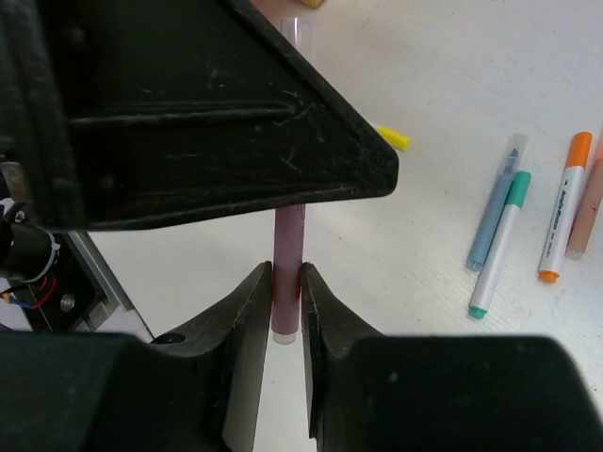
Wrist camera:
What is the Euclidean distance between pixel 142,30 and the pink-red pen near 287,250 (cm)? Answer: 8.3
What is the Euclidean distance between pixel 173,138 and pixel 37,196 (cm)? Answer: 3.1
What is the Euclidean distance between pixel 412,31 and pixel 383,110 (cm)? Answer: 9.0
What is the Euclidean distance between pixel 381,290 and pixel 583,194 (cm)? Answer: 17.3
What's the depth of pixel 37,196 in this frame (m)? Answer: 0.075
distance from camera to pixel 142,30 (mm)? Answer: 78
